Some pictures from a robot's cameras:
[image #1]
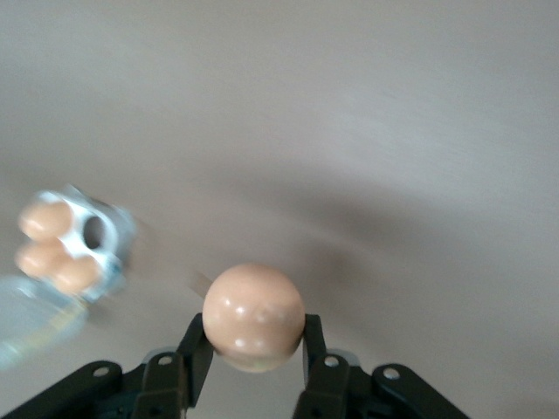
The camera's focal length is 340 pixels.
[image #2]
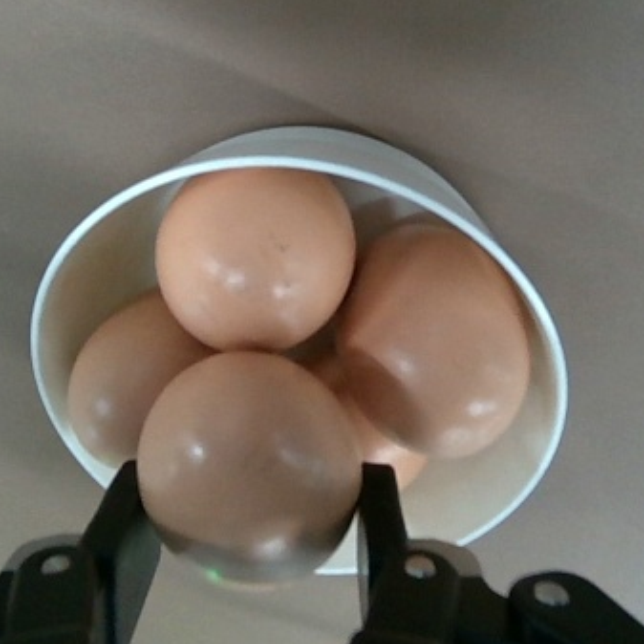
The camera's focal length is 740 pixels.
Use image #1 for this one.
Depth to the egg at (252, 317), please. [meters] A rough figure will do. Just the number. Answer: 0.13
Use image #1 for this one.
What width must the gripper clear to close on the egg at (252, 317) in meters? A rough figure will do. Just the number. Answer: 0.04
